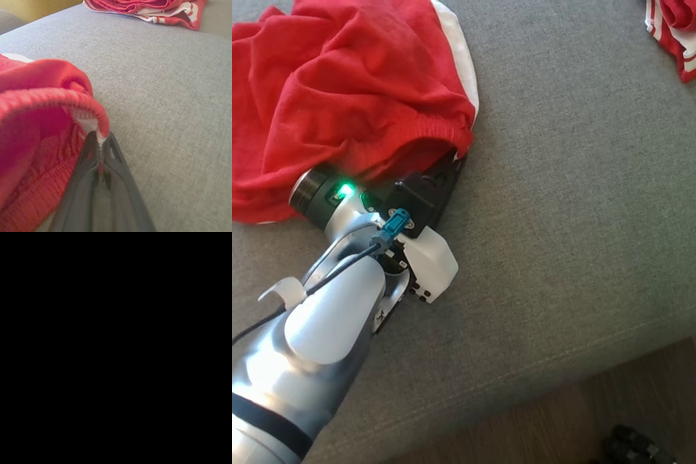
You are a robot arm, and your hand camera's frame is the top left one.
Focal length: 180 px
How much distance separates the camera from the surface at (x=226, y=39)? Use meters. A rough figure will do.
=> 0.23m.
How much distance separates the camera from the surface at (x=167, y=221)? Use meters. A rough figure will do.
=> 0.09m.
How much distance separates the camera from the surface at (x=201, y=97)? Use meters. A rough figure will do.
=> 0.15m.
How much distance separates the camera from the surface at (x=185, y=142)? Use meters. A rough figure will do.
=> 0.12m.
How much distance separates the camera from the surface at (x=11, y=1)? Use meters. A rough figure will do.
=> 0.53m.
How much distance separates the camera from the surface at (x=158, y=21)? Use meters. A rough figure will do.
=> 0.25m.
